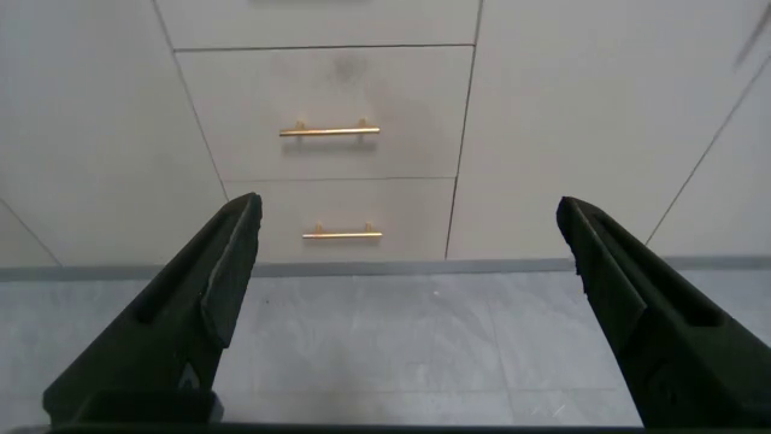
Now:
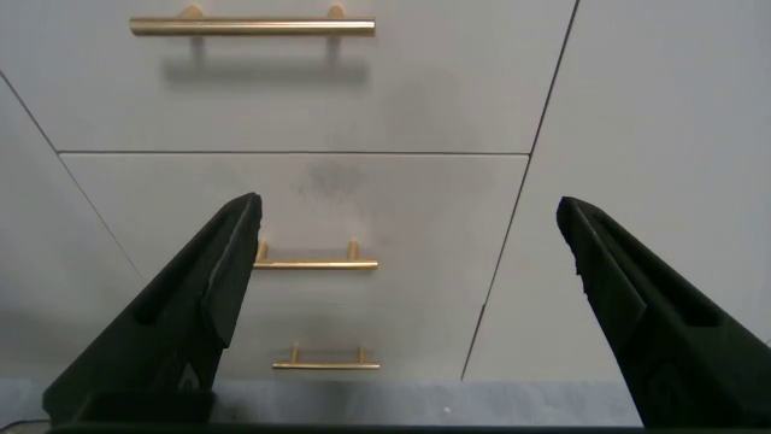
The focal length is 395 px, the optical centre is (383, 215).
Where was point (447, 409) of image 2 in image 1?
[436, 289]
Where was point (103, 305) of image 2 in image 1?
[179, 185]
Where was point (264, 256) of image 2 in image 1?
[300, 135]
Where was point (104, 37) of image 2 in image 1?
out of view
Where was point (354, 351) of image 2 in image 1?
[362, 233]
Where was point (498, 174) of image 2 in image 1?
[458, 64]
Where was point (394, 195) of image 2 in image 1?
[390, 82]
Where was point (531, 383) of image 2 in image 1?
[504, 274]
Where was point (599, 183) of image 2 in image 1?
[527, 72]
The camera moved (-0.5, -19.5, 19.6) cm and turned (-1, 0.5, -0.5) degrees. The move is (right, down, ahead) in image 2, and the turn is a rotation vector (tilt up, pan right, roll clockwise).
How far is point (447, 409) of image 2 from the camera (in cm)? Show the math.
In image 1: (436, 289)
Lens distortion: small
Corrected for the turn = (436, 289) rotated by (1, -0.5, 0.5) degrees = (432, 282)
Shift in y = 282 − 409 = -127 px
Pixels from centre = 282 − 215 = 67 px
Depth = (focal length × move down − pixels from centre × move ahead) / shift = (395 × (-19.5) − 67 × 19.6) / (-127) = (-7702.5 − 1313.2) / (-127) = -9015.7 / (-127) = 71.0 cm
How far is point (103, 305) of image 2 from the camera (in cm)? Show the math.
In image 1: (179, 185)
Lens distortion: small
Corrected for the turn = (179, 185) rotated by (1, -0.5, 0.5) degrees = (175, 176)
Shift in y = 176 − 305 = -129 px
Pixels from centre = 176 − 215 = -39 px
Depth = (focal length × move down − pixels from centre × move ahead) / shift = (395 × (-19.5) − (-39) × 19.6) / (-129) = (-7702.5 − (-764.4)) / (-129) = -6938.1 / (-129) = 53.8 cm
